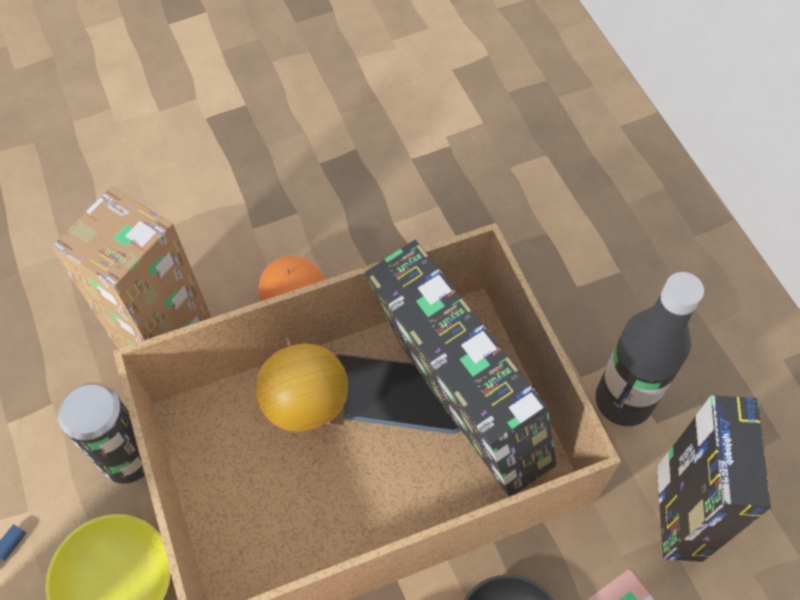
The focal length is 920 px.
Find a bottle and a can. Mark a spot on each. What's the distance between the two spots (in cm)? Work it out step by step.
Bottle: pixel (649, 353), depth ≈ 78.9 cm
Can: pixel (102, 431), depth ≈ 78.2 cm
Offset in the image plane ≈ 47.4 cm
Depth offset = 78.9 - 78.2 = 0.7 cm
Distance = √(offset in the image plane² + depth offset²) = √(47.4² + 0.7²) = 47.4 cm
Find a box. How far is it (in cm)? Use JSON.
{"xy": [131, 270], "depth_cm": 78.0}
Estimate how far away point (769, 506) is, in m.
0.693
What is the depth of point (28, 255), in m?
1.021
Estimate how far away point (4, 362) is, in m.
0.959
